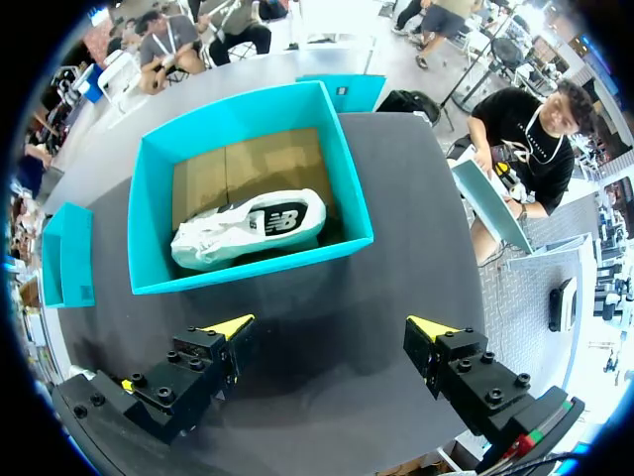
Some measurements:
Less than 20 cm between the lens and point (464, 219)?

Nope

Point (230, 378): more than 20 cm from the lens or not?

Nope

Tell me how far it is between point (333, 232) and point (297, 322).

About 18.1 cm

In terms of depth, which comes first from the camera: point (470, 141) or point (297, 322)?

Point (297, 322)

How long would a straight line from point (240, 271) to point (230, 378) be?

About 18.1 cm

